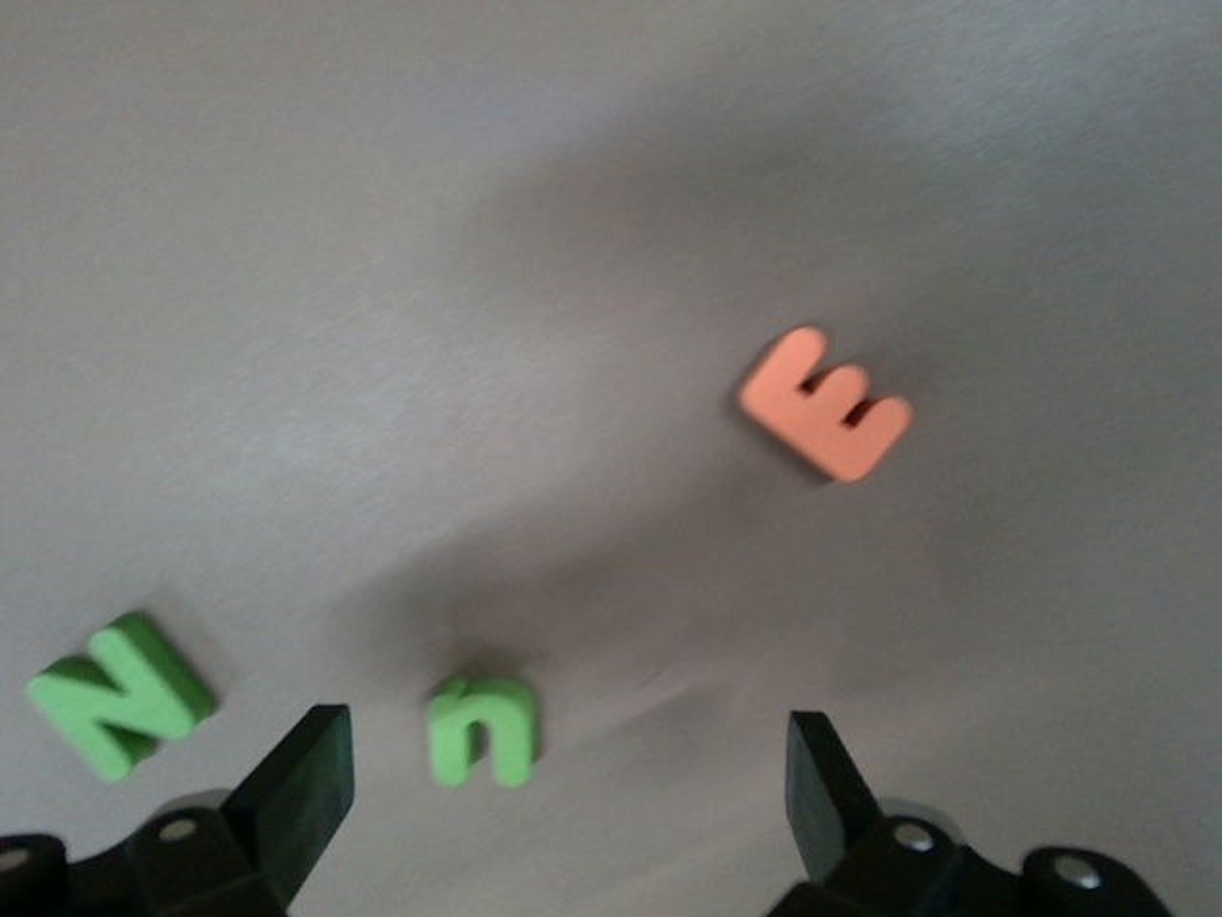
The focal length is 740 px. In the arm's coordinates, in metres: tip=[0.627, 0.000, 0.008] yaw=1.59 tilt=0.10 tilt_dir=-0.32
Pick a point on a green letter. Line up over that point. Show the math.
Green letter: at (111, 705)
Spot straight below the gripper: (575, 716)
Offset right in the picture ~ -0.108 m
Offset up in the picture ~ 0.006 m
Picture right, in the arm's axes = (cos(yaw), sin(yaw)) = (cos(1.59), sin(1.59)) = (-0.019, 1.000)
Picture up, in the arm's axes = (-sin(yaw), cos(yaw)) = (-1.000, -0.019)
Move = offset right * picture right + offset up * picture up = -0.108 * (-0.019, 1.000) + 0.006 * (-1.000, -0.019) = (-0.004, -0.108) m
Goal = tip + move = (0.627, 0.000) + (-0.004, -0.108) = (0.623, -0.108) m
Distance to move = sqrt((-0.004)**2 + (-0.108)**2) = 0.108 m
Lined up before the move (within 0.02 m)? 0.108 >= 0.02, so no
